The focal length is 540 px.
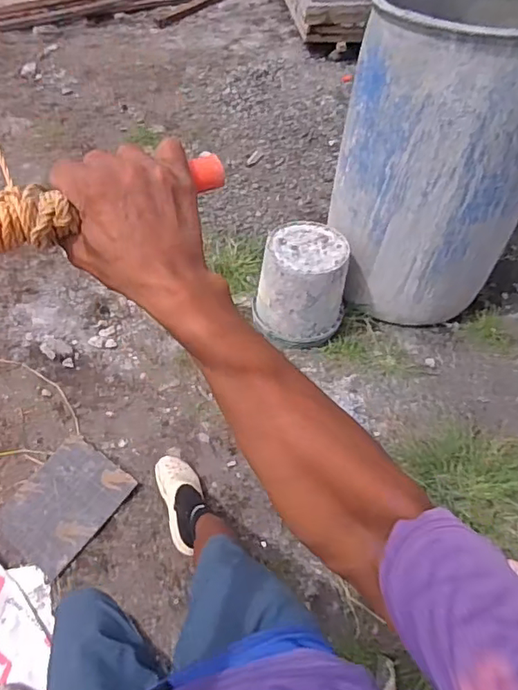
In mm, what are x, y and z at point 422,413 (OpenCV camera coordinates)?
(472, 196, 1679)

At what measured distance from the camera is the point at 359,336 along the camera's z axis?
5.974ft

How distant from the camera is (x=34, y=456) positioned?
1472 millimetres

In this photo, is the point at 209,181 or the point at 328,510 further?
the point at 209,181

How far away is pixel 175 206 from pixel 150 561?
1.182 m

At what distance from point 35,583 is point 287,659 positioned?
906 millimetres

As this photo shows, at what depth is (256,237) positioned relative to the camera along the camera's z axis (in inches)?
84.65

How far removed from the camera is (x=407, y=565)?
319 millimetres

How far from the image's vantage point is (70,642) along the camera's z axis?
72.2 cm

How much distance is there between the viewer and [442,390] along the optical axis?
5.676 feet

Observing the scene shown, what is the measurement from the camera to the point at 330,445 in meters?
0.357

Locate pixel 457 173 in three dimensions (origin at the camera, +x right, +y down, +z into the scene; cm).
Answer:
(50.4, -44.9, 144.6)

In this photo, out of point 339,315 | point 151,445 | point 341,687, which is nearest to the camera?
point 341,687

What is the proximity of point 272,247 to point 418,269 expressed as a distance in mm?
443

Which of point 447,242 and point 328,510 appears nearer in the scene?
point 328,510

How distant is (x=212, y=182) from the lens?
401 millimetres

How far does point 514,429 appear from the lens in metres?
1.660

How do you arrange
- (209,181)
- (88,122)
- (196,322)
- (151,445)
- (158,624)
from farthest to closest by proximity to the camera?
(88,122) > (151,445) > (158,624) > (209,181) > (196,322)

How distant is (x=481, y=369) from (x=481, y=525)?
0.533 metres

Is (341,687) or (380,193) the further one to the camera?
(380,193)

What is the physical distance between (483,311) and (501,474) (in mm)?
609

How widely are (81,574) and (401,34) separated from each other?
1.522m

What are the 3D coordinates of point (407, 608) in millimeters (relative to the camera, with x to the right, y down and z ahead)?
(77, 140, 308)
